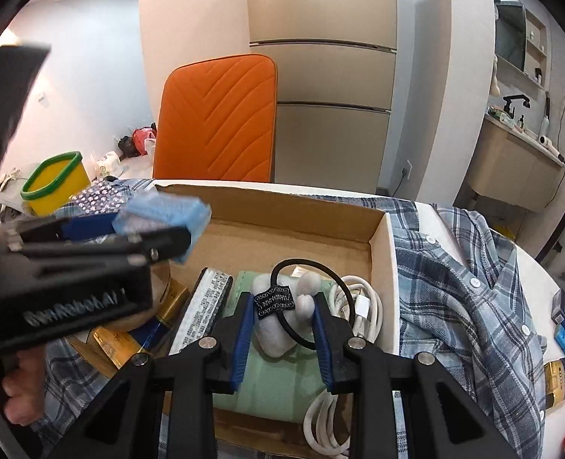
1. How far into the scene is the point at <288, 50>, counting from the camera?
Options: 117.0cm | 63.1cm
63.1cm
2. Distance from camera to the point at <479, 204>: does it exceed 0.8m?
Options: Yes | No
Yes
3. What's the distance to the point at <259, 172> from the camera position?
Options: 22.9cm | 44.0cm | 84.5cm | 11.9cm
44.0cm
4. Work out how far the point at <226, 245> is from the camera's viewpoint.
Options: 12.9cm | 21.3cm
21.3cm
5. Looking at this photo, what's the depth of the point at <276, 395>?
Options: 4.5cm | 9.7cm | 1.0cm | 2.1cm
9.7cm
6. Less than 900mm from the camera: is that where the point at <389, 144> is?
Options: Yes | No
No
